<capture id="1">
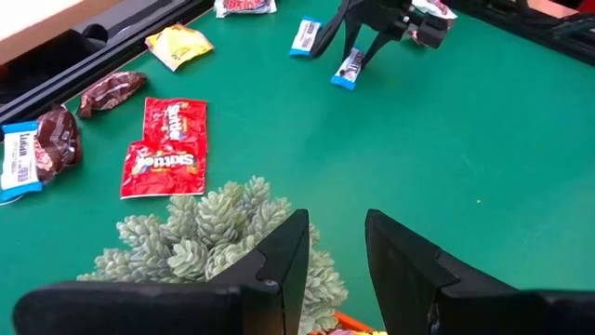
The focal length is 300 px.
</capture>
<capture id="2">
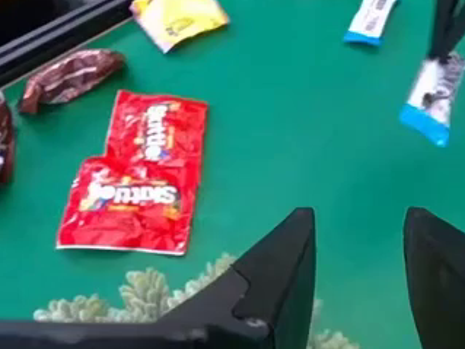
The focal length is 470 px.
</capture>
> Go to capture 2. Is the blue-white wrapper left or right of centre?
right
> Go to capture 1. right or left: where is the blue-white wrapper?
left
